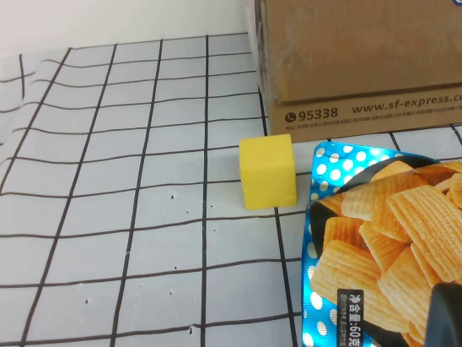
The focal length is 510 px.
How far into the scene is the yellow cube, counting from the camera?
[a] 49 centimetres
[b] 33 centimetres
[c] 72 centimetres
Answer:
b
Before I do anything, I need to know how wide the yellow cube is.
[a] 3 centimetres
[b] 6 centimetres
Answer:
a
